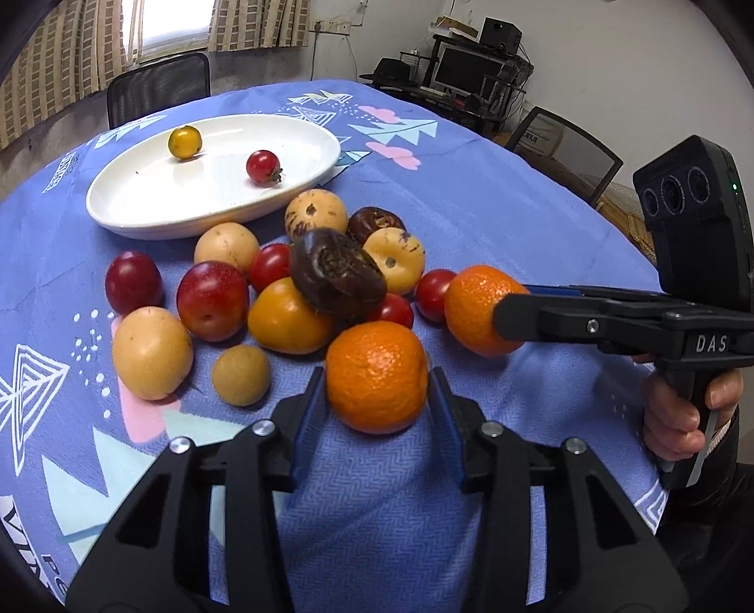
Operator: Is it true that the mandarin at 375,365 is closer to the camera than the small tan round fruit at 399,254?
Robot: Yes
Operator: Were the two exactly the same model, which would appear bigger in this gripper's view, the mandarin at 375,365 or the small tan round fruit at 399,254?
Robot: The mandarin
Operator: Moving sideways, through which edge could the plate at 147,194 leave the frame only after the longer trip: left or right?
Robot: Right
